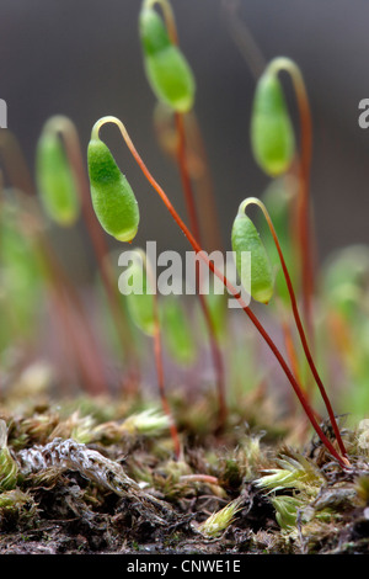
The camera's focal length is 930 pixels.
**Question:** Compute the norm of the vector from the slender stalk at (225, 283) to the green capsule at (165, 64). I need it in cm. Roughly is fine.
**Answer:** Somewhere around 1 centimeter.

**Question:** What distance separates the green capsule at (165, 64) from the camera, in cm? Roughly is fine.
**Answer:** Looks like 3 centimeters.

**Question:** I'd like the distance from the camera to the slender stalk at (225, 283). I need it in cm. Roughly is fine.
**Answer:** Approximately 3 centimeters.

